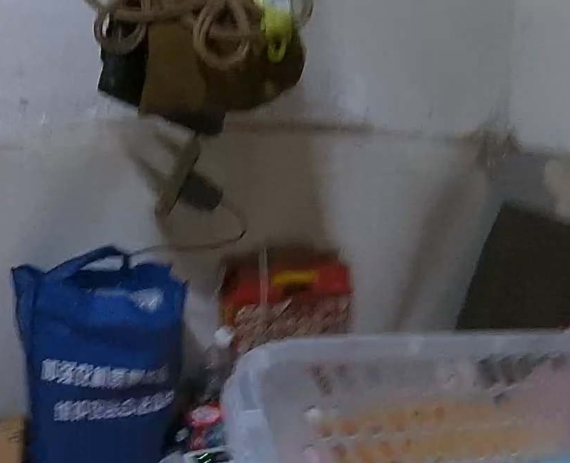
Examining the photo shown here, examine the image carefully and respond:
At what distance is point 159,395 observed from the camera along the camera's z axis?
741mm

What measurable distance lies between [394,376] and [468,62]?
105.4 cm

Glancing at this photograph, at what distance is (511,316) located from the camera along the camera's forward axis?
44.68 inches

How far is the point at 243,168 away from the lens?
0.920 metres

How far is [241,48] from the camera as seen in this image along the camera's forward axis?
23.55 inches

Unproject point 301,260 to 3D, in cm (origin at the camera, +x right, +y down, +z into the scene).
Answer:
(3.2, 5.6, 101.6)

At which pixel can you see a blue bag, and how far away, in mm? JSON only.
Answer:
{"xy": [102, 364], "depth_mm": 683}

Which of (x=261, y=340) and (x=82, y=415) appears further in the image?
(x=261, y=340)

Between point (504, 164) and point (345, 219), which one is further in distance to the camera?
point (504, 164)

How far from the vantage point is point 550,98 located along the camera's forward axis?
3.735ft

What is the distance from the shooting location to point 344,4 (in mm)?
959

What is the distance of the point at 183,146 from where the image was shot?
2.757ft

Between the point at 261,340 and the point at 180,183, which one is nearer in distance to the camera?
the point at 180,183

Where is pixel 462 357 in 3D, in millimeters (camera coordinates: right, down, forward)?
(112, 74, 306)

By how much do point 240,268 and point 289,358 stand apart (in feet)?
2.190

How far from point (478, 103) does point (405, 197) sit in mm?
330

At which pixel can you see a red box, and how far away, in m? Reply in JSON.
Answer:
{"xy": [291, 294], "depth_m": 0.960}

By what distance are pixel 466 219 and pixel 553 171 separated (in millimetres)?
259

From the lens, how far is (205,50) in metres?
0.582
